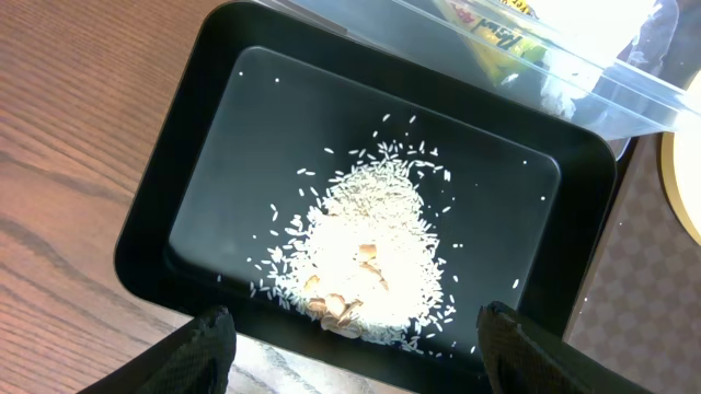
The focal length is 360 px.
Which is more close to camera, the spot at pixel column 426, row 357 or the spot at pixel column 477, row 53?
the spot at pixel column 477, row 53
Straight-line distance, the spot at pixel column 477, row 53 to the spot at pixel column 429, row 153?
about 72 mm
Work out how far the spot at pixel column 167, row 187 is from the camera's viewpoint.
about 225 mm
